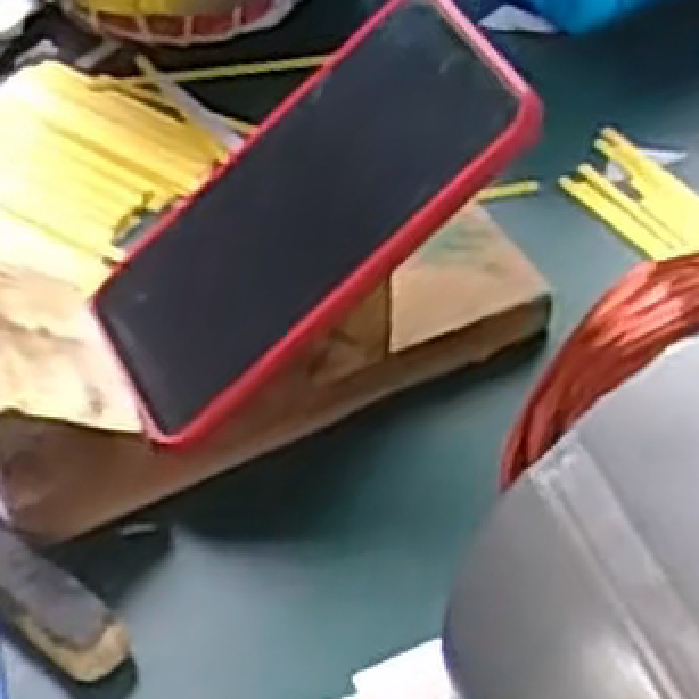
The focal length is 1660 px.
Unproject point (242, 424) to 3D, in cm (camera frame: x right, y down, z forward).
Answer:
(-3.6, 2.5, 56.2)

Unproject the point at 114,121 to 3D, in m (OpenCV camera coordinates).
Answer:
(-0.100, -0.096, 0.696)

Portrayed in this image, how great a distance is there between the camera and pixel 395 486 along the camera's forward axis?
57.5 cm

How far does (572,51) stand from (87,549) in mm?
326

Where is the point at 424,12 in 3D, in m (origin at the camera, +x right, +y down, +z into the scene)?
(0.025, -0.113, 0.547)

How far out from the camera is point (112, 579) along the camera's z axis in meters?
0.544

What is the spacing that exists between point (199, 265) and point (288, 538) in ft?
0.325

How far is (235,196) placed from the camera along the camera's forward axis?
575 mm

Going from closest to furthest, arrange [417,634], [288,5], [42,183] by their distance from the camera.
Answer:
[417,634], [42,183], [288,5]

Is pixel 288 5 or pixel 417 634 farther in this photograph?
pixel 288 5

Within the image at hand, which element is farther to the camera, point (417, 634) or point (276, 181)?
point (276, 181)

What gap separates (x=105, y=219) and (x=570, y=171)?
187mm

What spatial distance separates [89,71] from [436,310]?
0.230 m

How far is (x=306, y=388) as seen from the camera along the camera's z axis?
0.570 meters

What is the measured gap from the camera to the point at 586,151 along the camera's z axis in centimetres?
66.9

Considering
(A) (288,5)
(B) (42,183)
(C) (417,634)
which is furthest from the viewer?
(A) (288,5)

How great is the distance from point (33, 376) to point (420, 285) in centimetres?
14.7

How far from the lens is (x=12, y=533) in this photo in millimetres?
535

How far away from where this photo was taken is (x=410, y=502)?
1.876 feet

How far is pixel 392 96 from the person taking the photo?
556mm

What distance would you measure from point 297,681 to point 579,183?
0.252 metres

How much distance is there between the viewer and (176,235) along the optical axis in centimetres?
57.7

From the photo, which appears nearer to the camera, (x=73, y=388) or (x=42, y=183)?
(x=73, y=388)
